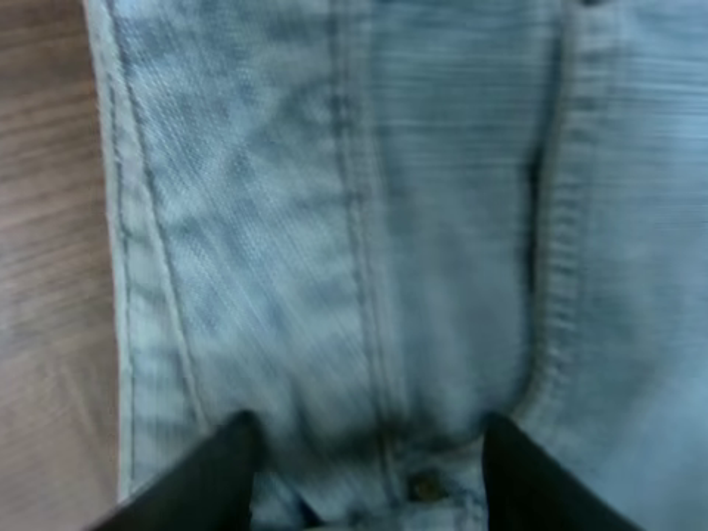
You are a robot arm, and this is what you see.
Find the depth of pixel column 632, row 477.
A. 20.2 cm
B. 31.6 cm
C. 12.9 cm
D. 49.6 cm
C
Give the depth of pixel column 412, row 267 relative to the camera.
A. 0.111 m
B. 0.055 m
A
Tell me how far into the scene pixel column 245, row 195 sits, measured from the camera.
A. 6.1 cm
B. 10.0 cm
B
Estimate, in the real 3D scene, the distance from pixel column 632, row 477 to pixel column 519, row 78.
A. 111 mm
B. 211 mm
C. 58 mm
A
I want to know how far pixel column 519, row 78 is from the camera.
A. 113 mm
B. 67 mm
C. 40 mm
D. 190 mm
A
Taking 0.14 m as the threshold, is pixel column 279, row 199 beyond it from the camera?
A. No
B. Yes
A
